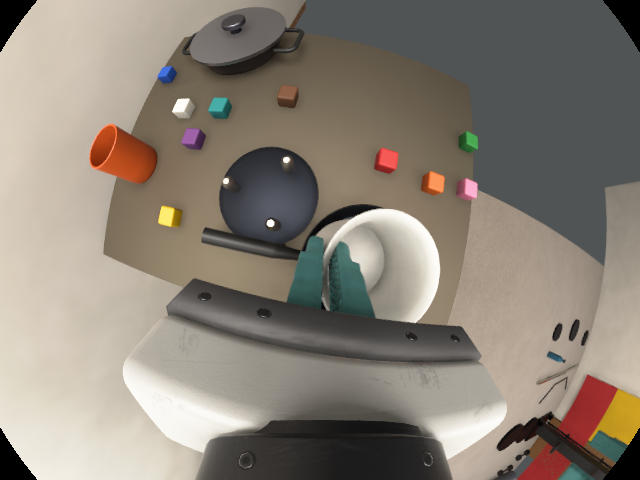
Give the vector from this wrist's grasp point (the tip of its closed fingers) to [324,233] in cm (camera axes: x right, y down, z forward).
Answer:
(-0.1, -1.7, 3.9)

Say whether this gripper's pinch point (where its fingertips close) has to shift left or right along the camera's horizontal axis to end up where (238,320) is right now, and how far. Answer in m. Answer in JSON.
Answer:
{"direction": "left", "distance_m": 0.029}

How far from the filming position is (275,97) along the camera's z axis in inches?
12.92

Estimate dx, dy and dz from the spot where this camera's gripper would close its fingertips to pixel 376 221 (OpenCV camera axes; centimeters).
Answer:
(4.6, -2.7, 1.3)

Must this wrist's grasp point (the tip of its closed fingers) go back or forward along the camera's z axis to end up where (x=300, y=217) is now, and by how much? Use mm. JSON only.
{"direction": "forward", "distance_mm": 125}

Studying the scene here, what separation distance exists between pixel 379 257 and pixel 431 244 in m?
0.11

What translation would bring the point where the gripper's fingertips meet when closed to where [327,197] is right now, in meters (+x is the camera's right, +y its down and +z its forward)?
(0.006, -0.074, 0.146)

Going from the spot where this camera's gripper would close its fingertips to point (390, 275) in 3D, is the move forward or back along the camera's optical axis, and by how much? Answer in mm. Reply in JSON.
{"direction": "forward", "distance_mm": 61}

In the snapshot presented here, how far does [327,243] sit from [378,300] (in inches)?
3.86

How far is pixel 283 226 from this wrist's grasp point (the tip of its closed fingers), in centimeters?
13.9

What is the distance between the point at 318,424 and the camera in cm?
3.2

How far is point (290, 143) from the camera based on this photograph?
12.97 inches

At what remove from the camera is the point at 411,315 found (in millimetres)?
168

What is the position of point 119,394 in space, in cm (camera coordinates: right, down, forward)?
(-60.6, 46.7, 35.8)

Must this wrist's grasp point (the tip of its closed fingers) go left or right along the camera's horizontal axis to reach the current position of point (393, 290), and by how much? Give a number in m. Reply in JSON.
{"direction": "right", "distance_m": 0.072}

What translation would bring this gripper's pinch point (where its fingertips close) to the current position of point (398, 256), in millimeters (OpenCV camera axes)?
(79, 8, 45)

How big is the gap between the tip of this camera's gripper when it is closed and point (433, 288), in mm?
96

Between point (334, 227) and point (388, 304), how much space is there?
0.09 meters

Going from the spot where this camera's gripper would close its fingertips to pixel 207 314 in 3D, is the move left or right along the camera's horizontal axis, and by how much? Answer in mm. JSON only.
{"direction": "left", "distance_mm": 38}

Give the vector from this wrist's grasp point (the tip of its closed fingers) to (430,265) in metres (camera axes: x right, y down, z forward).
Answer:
(0.087, 0.011, -0.015)
